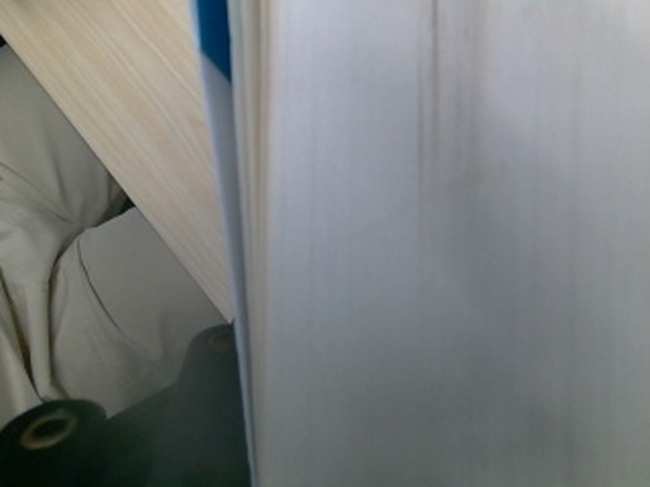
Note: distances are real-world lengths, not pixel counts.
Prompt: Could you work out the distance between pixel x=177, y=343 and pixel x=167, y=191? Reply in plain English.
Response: Around 141 millimeters.

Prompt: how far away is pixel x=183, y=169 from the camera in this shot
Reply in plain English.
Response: Pixel x=183, y=169 sits about 323 millimeters away.

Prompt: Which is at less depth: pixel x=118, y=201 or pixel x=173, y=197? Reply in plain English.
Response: That's pixel x=173, y=197.

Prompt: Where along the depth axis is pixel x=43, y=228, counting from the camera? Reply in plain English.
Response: The depth is 408 millimeters.

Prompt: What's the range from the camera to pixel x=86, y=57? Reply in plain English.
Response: Maybe 334 millimeters.

